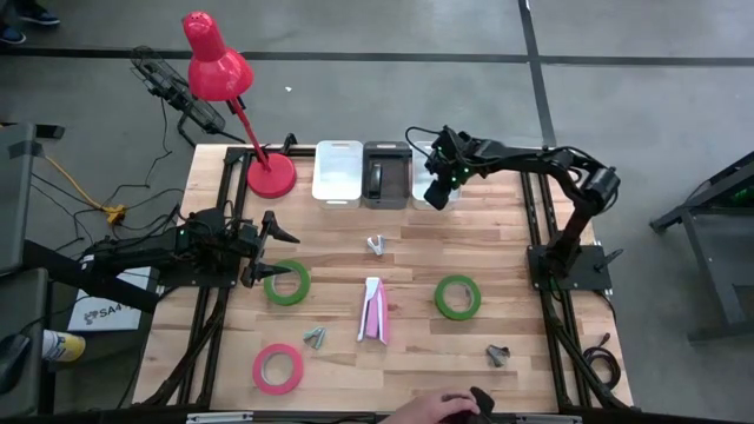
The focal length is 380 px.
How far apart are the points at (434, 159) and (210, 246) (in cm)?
59.0
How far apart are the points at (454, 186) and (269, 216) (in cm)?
48.2
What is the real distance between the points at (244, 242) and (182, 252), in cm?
15.6
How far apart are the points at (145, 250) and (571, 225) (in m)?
0.947
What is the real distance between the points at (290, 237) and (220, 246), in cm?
15.6
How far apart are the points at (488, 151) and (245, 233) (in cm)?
56.4
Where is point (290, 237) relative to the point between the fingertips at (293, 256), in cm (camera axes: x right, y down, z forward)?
-1.1, -4.4, 1.1
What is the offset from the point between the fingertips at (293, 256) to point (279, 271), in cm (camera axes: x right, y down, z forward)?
-2.6, 3.2, -2.8
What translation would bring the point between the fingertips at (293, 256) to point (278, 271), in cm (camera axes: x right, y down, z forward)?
-2.9, 3.2, -2.8
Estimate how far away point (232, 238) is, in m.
0.855
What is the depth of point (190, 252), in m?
0.838
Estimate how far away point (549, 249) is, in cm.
91.5
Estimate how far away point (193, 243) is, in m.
0.827
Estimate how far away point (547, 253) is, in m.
0.937
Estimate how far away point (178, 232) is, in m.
0.849
